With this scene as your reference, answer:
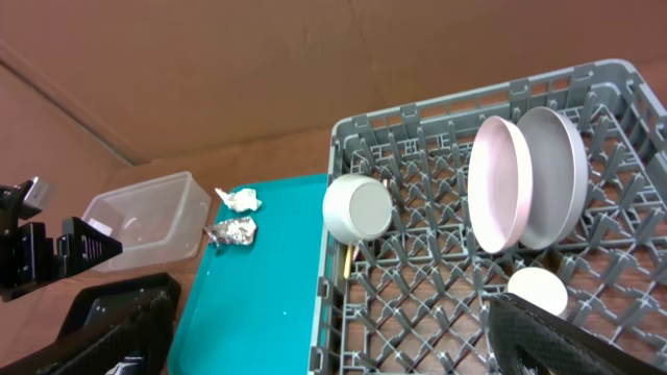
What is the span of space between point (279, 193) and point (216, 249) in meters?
0.184

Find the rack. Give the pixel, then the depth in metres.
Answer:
[438, 311], 0.465 metres

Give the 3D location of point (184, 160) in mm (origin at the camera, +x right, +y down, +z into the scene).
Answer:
(-427, -73, 991)

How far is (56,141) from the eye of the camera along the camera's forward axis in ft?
3.125

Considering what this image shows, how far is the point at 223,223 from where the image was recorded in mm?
732

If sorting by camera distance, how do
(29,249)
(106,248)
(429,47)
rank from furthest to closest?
(429,47), (106,248), (29,249)

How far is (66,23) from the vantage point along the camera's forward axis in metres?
0.708

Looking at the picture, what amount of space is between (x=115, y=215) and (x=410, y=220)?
2.524ft

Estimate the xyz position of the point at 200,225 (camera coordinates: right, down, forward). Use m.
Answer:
(-0.298, 0.091, 0.776)

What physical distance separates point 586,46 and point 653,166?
10.30 inches

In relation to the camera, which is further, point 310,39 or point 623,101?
point 310,39

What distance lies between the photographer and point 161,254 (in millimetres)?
724

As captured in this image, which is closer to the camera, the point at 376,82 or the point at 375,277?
the point at 375,277

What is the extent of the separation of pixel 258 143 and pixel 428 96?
448 millimetres

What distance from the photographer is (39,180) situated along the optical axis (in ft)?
1.343

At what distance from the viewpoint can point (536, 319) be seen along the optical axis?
7.5cm

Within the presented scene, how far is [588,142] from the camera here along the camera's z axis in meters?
0.557

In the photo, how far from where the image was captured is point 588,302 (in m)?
0.430
